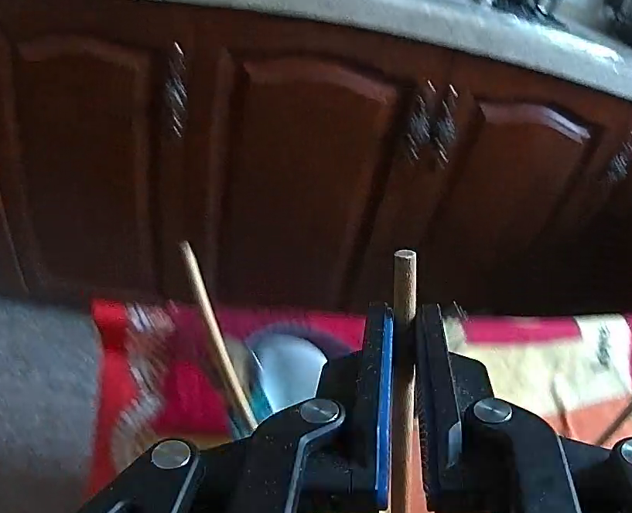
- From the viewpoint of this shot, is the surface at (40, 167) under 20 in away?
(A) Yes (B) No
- (B)
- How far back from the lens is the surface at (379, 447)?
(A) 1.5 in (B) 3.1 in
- (B)
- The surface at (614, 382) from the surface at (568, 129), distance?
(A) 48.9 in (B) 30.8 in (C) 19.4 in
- (C)
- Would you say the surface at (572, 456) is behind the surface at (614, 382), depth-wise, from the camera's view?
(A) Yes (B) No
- (B)
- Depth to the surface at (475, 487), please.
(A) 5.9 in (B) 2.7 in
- (B)
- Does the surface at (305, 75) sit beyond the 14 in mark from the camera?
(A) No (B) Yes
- (B)
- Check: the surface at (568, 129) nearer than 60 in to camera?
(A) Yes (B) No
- (A)
